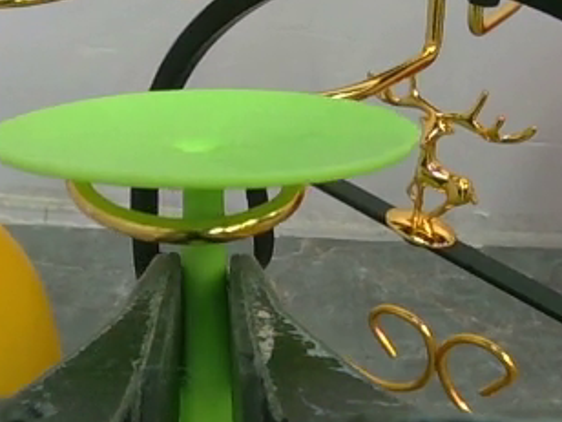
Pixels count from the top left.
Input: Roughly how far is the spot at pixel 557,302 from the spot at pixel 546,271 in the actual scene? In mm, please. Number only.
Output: 388
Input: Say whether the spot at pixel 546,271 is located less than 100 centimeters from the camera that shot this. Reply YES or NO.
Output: YES
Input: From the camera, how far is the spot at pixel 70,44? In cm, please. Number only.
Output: 46.6
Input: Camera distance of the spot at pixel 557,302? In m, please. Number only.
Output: 0.212
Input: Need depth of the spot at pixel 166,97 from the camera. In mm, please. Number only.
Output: 153
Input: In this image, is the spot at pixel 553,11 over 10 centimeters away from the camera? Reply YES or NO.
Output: YES
